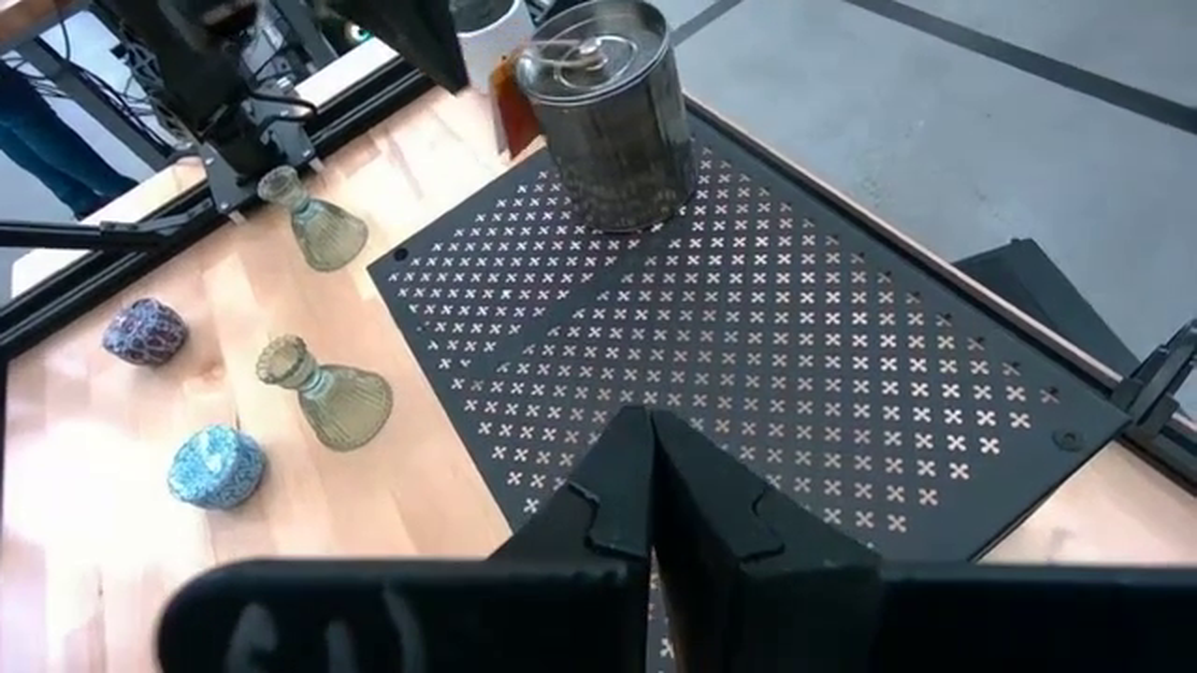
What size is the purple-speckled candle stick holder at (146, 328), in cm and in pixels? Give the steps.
Actual size ~ 6.1 cm
Edges: (127, 361), (165, 305)
Size in the image = sqrt((165 - 127)**2 + (361 - 305)**2) = 68 px
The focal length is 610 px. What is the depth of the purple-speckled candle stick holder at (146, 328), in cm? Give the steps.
Distance from the camera = focal length * actual size / size in the image = 610 * 6.1 / 68 = 54.7 cm
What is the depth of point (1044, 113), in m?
1.47
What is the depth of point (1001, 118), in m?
1.49
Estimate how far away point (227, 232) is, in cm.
68.3
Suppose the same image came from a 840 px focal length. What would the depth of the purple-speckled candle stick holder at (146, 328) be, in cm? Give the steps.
Distance from the camera = focal length * actual size / size in the image = 840 * 6.1 / 68 = 75.4 cm
